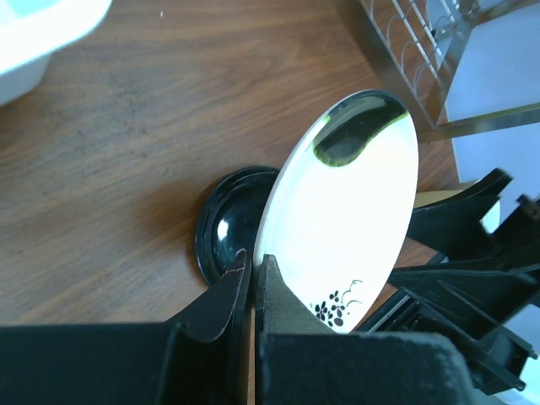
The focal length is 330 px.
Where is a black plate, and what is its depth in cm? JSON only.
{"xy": [231, 213], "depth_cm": 34.1}
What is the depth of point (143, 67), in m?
0.294
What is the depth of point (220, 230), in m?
0.332
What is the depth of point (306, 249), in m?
0.183
